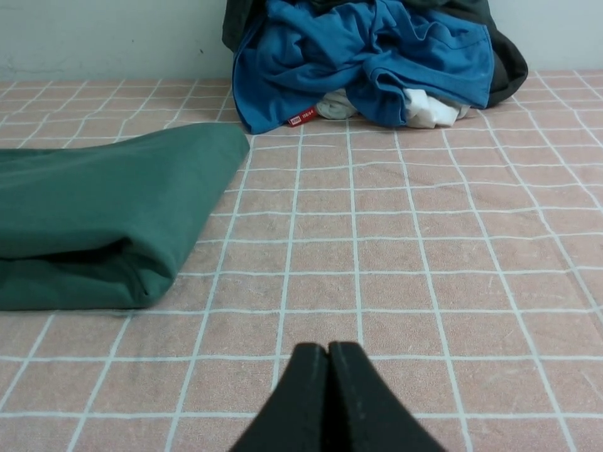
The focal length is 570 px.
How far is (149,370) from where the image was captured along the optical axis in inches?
12.95

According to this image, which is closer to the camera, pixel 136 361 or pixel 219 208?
pixel 136 361

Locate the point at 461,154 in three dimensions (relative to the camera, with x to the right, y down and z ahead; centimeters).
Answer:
(15.3, -6.8, 54.3)

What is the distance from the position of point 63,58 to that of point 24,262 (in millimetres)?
479

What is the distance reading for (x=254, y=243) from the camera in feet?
1.416

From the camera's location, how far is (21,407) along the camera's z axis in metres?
0.310

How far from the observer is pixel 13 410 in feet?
1.013

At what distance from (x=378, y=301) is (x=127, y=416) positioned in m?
0.167

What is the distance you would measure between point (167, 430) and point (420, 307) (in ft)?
0.558

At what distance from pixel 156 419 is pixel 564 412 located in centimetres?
21.2

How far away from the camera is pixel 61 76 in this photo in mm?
781

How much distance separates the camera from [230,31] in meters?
0.635

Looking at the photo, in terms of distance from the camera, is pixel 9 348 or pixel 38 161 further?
pixel 38 161

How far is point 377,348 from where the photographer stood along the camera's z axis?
13.23 inches

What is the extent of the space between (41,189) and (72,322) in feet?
0.350

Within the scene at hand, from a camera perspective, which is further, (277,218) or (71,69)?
(71,69)

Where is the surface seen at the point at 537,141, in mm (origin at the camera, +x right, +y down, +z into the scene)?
(232, -83, 561)

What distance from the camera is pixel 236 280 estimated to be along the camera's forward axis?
39.5cm

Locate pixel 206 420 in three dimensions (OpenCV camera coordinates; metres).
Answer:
(-0.049, 0.102, 0.298)

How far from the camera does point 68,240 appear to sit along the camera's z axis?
1.177 feet

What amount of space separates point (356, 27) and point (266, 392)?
15.77 inches

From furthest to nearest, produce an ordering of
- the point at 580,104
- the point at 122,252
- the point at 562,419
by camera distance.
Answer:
the point at 580,104
the point at 122,252
the point at 562,419

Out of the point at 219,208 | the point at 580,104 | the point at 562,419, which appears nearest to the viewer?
the point at 562,419
